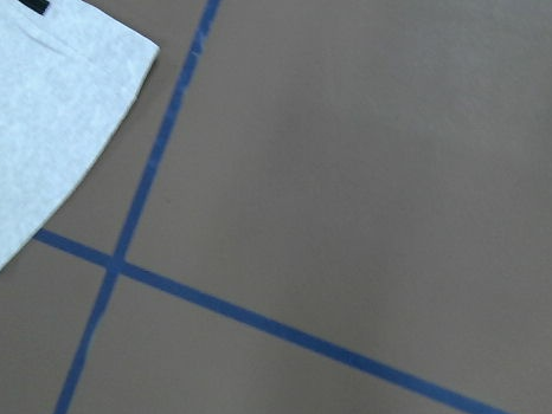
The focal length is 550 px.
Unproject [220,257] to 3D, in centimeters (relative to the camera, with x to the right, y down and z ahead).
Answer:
(-3.9, 3.6, 39.0)

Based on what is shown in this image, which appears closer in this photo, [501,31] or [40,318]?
[501,31]

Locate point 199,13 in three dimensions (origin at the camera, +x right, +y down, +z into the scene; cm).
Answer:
(-5.7, -14.4, 41.5)

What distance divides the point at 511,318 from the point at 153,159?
0.895 ft

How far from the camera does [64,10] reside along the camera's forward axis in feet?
1.413

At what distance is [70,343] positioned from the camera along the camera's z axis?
401 mm

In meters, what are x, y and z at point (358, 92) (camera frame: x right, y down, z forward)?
(0.058, -0.080, 0.388)

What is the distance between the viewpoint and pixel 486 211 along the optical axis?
0.364m

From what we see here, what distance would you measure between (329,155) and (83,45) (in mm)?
208

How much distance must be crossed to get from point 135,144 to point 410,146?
20.0cm

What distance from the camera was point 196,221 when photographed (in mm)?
396

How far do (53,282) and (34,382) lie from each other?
0.245 feet

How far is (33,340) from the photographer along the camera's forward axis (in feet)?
1.331

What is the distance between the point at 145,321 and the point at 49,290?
0.078 metres

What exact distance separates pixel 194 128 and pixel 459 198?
0.193 meters

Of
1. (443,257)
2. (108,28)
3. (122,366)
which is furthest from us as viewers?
(108,28)

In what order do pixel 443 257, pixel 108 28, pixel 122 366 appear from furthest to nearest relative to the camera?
pixel 108 28
pixel 122 366
pixel 443 257

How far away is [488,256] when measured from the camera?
361 mm

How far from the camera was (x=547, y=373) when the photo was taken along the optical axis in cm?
34.7

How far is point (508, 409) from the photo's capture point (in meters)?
0.348

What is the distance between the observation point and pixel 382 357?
14.34 inches

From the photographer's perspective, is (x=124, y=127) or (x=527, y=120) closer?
(x=527, y=120)

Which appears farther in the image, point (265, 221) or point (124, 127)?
point (124, 127)
